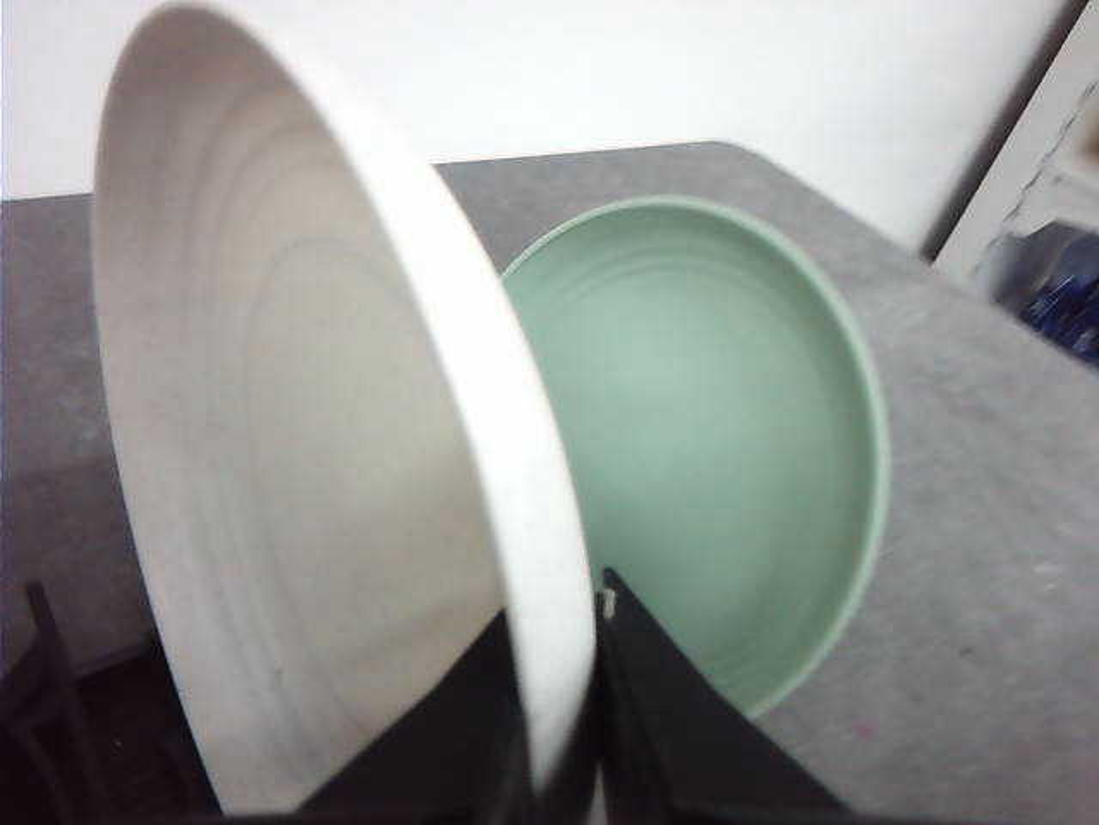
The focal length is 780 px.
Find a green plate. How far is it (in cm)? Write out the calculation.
Position in the image: (704, 360)
Edges: (651, 198), (796, 683)
Size in pixels = √((796 − 651)² + (683 − 198)²) = 506 px
Actual size ≈ 18.5 cm
Depth = focal length × actual size ÷ size in pixels = 780 × 18.5 ÷ 506 = 28.5 cm
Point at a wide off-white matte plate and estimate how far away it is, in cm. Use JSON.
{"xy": [340, 459], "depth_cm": 18.0}
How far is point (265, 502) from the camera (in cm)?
21.4
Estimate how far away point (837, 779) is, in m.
0.341
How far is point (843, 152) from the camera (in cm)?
105.7
